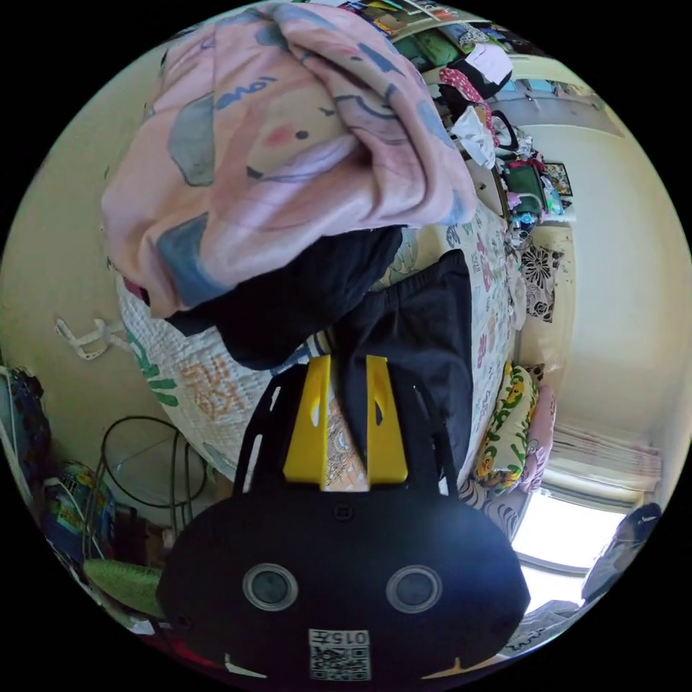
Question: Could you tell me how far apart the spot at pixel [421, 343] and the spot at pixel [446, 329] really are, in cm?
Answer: About 8.9 cm

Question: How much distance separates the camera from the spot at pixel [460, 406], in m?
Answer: About 0.464 m

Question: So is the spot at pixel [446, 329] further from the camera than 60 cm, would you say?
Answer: No

